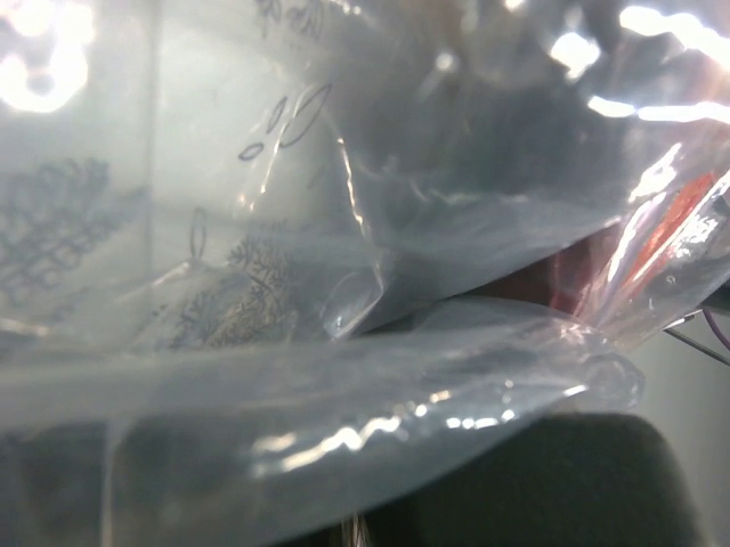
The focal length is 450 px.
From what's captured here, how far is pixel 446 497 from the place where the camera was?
0.03 meters

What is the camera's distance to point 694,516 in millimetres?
29

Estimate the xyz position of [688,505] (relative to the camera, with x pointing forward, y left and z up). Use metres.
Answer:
(0.029, -0.022, -0.015)

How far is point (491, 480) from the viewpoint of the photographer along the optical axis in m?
0.03

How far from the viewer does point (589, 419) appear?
0.105 feet

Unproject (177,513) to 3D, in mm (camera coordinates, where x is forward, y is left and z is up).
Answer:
(29, 12, -15)

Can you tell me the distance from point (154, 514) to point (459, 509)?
0.02 meters

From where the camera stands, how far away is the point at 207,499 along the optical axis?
0.03 metres

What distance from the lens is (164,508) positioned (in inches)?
1.13

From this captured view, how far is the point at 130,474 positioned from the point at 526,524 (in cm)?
2.7

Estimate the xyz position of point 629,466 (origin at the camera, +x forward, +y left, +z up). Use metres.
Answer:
(0.030, -0.019, -0.013)

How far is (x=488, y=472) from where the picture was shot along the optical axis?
1.17 inches

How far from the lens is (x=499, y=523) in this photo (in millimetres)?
28

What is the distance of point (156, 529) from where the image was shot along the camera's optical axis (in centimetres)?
2.8
